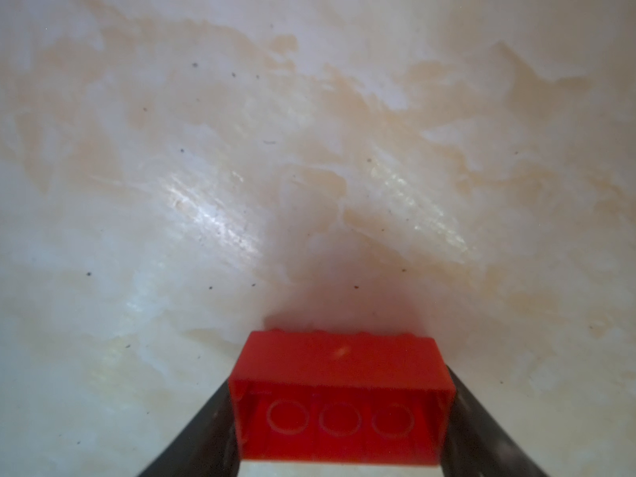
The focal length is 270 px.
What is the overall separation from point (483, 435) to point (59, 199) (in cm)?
13.5

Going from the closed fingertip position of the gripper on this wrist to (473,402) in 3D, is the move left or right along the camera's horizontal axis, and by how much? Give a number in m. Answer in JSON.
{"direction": "right", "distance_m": 0.036}

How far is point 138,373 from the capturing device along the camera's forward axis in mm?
113

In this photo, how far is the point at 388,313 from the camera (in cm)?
9.5

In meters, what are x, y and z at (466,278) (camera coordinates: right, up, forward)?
(0.051, -0.013, 0.088)

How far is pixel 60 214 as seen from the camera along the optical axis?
0.09 meters

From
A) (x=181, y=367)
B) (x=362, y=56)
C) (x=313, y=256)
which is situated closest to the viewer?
(x=362, y=56)

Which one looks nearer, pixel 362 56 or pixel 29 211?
pixel 362 56

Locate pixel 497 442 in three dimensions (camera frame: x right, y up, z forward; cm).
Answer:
(4.1, -4.4, 6.0)

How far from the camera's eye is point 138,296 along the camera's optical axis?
0.331 feet

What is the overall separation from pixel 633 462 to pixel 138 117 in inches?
9.13

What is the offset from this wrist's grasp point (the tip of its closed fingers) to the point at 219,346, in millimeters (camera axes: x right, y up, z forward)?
(-43, 9, 10)

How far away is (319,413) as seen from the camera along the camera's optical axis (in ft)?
0.27

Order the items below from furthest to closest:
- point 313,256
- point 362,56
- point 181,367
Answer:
point 181,367 → point 313,256 → point 362,56

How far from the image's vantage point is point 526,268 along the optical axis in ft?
0.28

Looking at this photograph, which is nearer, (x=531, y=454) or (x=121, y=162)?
(x=121, y=162)

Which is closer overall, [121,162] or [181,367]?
[121,162]

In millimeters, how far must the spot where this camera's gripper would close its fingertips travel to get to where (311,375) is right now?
22

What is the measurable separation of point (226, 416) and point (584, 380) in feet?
0.43

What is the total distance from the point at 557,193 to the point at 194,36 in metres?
0.11

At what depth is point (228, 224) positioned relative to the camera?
0.09m

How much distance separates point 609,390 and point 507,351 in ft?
0.16

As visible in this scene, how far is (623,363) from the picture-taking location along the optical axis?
0.10 m

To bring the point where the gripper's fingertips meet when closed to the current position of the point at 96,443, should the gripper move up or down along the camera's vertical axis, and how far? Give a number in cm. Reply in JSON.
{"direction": "down", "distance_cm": 3.7}

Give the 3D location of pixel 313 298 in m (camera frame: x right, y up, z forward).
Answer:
(-0.001, -0.020, 0.096)

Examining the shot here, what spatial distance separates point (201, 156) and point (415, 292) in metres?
0.08

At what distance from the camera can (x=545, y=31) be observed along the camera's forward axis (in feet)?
0.21
